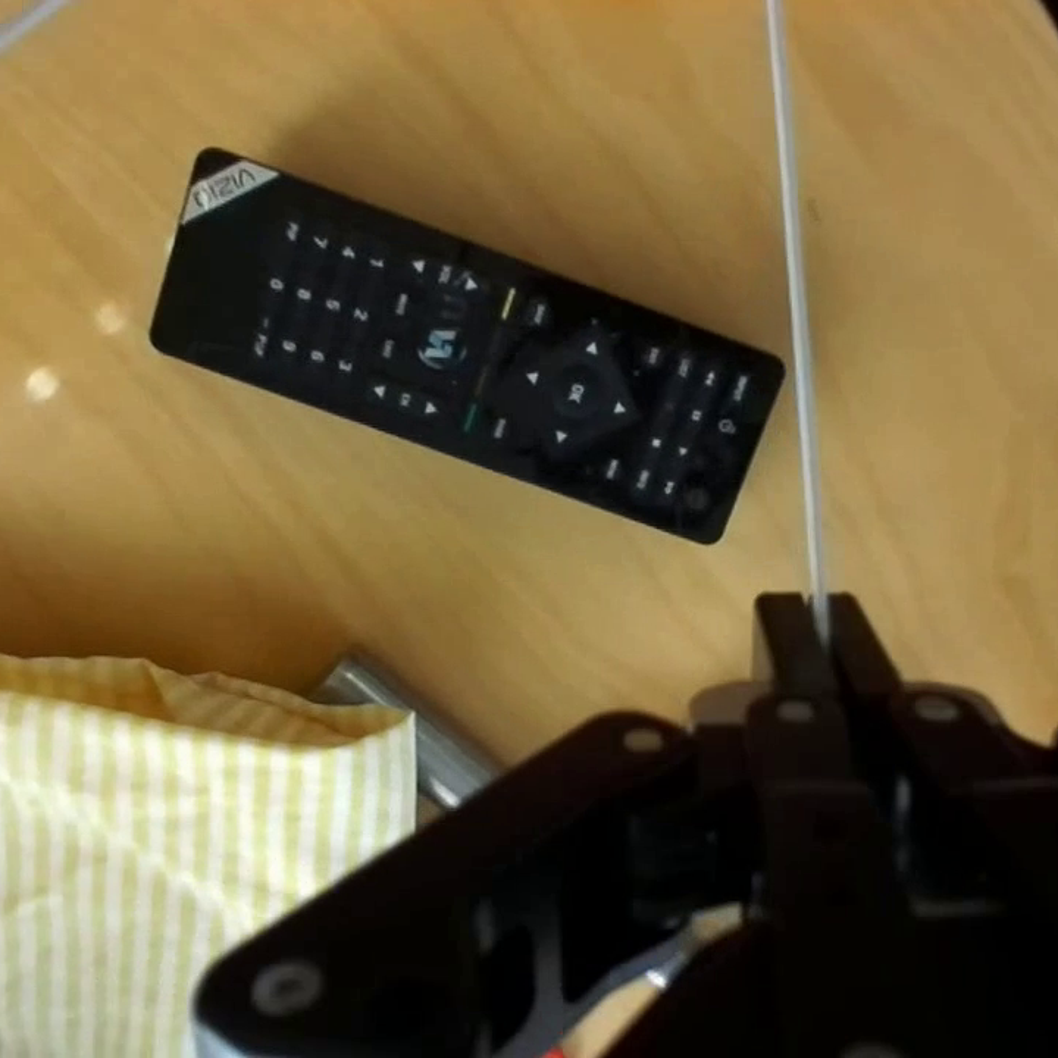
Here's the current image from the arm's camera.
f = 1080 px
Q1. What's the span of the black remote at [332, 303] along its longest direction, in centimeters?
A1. A ruler laid along the black remote at [332, 303] would read about 16.2 cm.

